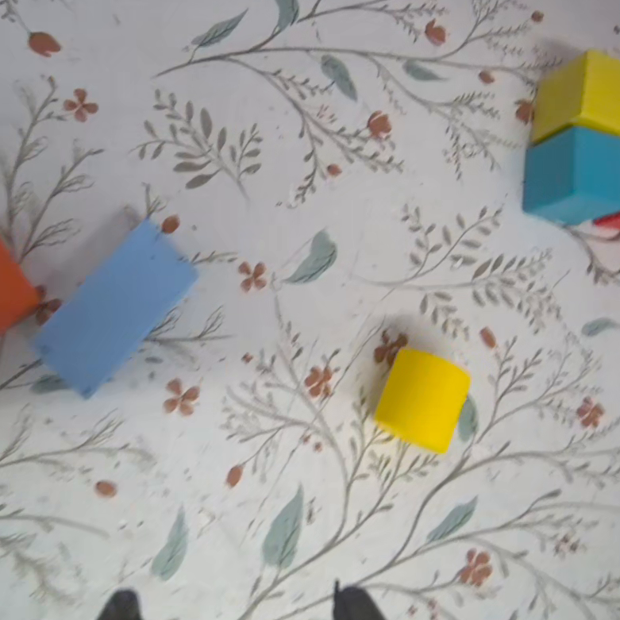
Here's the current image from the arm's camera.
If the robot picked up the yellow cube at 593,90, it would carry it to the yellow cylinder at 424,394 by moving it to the left in the frame.
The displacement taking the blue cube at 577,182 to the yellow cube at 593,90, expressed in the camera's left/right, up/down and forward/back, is 1.0 centimeters right, 3.9 centimeters up and 0.5 centimeters forward.
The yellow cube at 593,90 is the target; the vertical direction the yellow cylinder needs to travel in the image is up.
